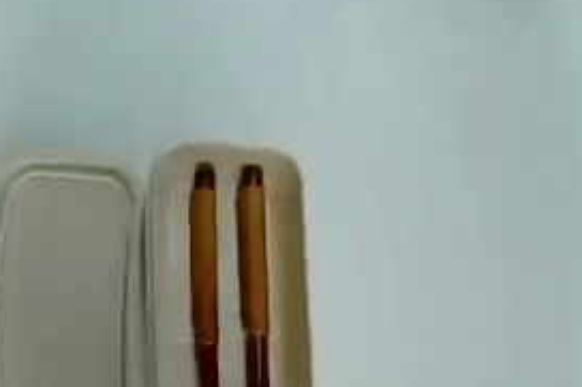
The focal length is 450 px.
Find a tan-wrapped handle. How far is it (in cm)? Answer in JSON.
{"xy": [251, 206], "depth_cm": 16.3}
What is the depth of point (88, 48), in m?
0.17
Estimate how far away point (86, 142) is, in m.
0.16
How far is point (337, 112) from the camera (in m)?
0.20
